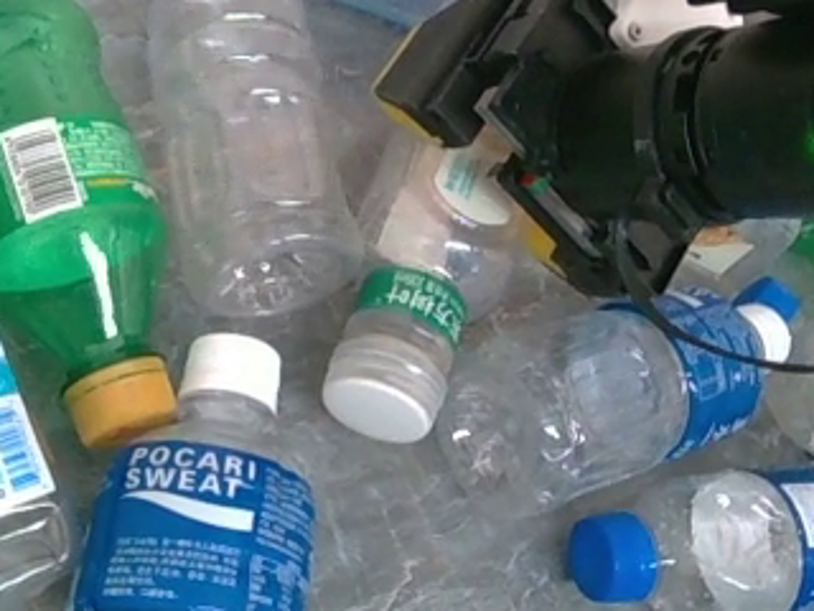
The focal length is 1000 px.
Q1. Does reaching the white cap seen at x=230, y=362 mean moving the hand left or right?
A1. left

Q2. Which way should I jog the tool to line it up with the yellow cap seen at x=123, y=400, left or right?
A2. left

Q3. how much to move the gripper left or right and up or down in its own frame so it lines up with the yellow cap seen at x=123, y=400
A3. left 6.6 cm / down 10.4 cm

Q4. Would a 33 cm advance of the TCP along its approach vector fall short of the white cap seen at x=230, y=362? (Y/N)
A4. N

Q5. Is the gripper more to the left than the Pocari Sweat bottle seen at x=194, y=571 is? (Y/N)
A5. N

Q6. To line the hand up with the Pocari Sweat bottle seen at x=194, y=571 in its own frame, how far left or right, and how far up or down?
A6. left 4.0 cm / down 12.3 cm

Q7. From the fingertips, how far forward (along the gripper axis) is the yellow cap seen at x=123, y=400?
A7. approx. 16.5 cm

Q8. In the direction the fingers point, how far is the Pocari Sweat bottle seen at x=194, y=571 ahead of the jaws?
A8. approx. 11.9 cm

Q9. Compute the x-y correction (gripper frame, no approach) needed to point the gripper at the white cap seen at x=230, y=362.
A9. left 3.7 cm / down 10.5 cm

